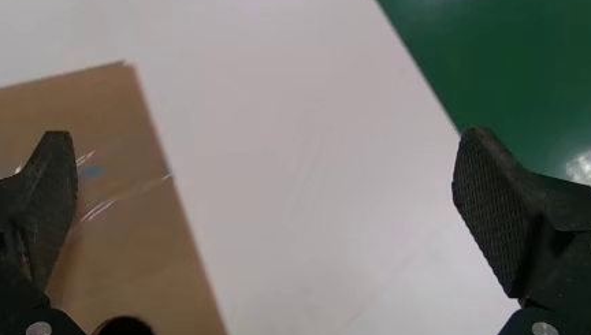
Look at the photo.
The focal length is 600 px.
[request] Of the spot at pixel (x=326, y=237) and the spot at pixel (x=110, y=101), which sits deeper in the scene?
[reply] The spot at pixel (x=326, y=237)
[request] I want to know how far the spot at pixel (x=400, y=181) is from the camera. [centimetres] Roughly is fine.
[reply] 46 cm
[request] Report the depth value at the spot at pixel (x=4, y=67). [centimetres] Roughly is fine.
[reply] 41 cm
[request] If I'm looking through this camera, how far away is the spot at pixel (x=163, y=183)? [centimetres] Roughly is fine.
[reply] 18 cm
